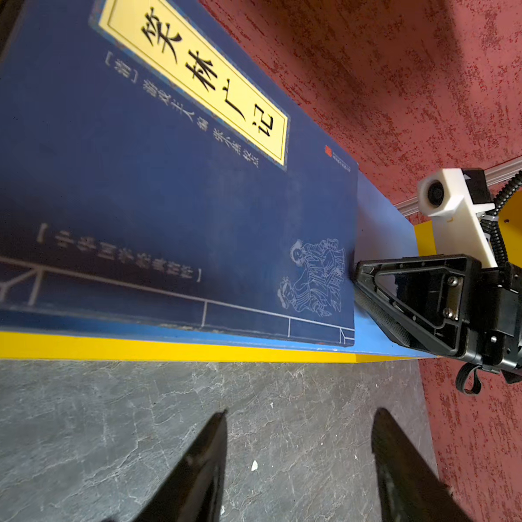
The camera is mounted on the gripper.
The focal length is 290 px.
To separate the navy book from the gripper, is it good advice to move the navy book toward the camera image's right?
No
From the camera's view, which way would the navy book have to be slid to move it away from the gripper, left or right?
Left
